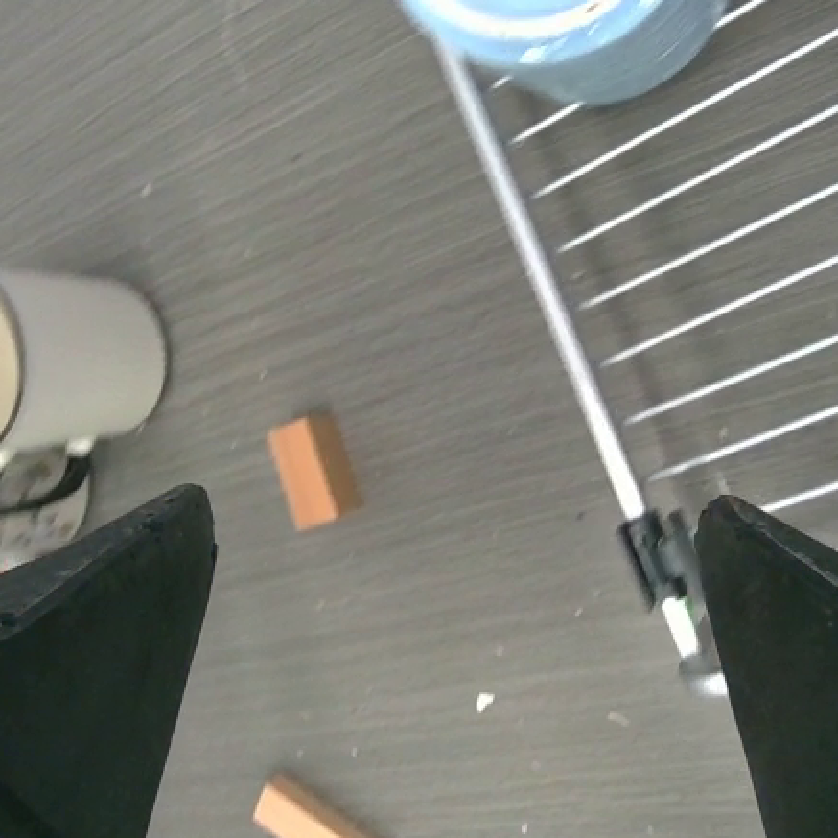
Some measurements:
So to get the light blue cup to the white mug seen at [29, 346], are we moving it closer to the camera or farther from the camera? farther
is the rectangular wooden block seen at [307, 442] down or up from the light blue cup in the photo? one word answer down
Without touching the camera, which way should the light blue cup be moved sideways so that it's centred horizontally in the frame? left
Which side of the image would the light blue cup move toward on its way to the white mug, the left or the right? left
